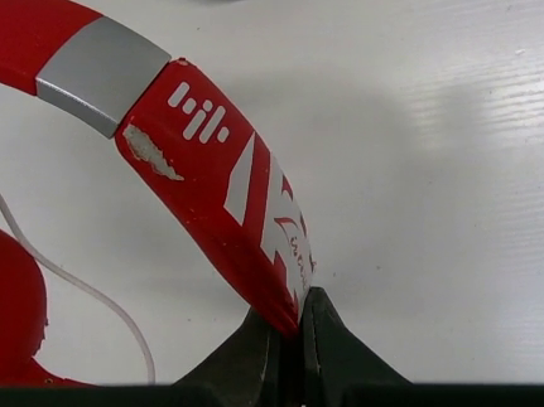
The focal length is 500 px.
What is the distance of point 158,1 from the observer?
0.350 meters

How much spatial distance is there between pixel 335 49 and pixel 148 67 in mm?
238

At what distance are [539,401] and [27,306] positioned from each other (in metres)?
0.173

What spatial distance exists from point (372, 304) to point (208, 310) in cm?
12.5

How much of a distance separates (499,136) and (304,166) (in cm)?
12.2

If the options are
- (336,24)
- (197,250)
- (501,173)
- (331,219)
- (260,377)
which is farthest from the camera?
(197,250)

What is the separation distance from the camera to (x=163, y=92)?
0.308ft

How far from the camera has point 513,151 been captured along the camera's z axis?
28.5cm

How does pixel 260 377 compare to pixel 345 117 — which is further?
pixel 345 117

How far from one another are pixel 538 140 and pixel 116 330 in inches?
13.40

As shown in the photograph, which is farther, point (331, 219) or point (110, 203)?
point (110, 203)

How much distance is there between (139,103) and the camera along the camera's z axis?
0.295 feet

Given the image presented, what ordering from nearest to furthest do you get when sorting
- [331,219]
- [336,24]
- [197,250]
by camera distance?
[336,24] → [331,219] → [197,250]

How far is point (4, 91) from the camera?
1.341 ft

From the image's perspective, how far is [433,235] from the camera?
30.9 centimetres

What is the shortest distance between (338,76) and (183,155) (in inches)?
9.48

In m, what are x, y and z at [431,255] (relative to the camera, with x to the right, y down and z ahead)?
(0.102, 0.033, 0.311)

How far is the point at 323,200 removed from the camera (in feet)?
1.084

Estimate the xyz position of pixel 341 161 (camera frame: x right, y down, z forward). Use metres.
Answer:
(0.045, -0.027, 0.322)

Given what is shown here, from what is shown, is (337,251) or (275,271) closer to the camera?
(275,271)

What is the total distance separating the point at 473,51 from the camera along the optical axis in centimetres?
28.5

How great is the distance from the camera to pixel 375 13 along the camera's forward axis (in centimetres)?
30.1

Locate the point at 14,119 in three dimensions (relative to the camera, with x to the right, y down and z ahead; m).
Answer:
(-0.205, -0.067, 0.410)
